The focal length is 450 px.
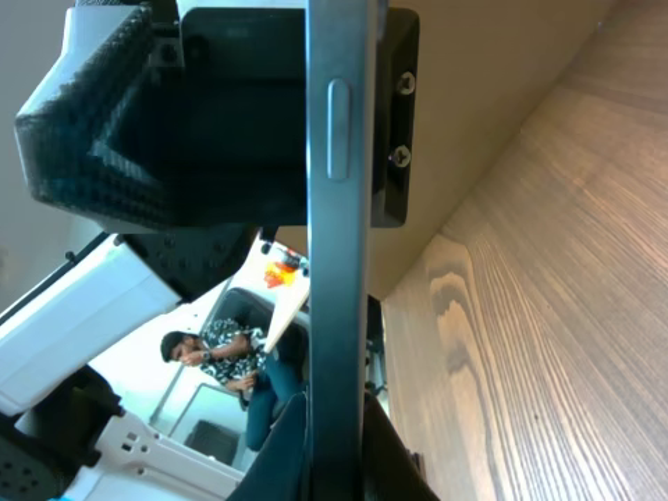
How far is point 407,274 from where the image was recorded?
886mm

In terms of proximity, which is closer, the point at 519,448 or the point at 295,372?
the point at 519,448

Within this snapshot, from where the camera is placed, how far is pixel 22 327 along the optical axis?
0.289 metres

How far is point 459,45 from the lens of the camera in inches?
26.69

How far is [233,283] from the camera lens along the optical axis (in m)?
2.745

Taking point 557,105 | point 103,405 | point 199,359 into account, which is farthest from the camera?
point 199,359

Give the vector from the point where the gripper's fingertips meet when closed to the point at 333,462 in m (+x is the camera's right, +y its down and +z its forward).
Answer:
(-0.001, -0.001, -0.023)

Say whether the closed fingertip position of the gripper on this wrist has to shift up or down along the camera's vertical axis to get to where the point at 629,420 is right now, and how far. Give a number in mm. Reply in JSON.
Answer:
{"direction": "down", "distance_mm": 99}

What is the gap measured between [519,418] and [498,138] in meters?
0.476

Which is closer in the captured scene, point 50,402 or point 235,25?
point 235,25

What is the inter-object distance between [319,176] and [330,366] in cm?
2.9

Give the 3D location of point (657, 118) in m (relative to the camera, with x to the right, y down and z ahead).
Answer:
(0.344, -0.140, 0.472)

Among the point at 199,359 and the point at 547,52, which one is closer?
the point at 547,52

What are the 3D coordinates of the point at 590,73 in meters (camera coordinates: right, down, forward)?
(0.363, -0.251, 0.629)

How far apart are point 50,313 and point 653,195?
0.517 m

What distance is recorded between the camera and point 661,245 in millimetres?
395

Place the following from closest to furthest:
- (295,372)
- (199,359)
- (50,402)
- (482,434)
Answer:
1. (50,402)
2. (482,434)
3. (295,372)
4. (199,359)

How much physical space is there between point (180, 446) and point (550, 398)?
345 millimetres

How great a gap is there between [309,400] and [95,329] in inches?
10.41

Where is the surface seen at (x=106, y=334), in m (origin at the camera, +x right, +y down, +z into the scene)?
(-0.146, 0.054, 0.290)

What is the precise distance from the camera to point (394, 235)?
33.85 inches

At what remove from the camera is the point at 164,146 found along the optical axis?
0.143 m

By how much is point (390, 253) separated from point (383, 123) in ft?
2.476

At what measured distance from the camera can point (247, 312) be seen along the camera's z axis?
2734 mm

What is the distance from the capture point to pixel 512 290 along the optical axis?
559mm

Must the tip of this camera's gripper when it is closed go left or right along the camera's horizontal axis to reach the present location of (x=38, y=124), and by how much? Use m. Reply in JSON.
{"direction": "left", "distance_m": 0.054}

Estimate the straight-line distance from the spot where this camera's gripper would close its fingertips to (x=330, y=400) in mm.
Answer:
27
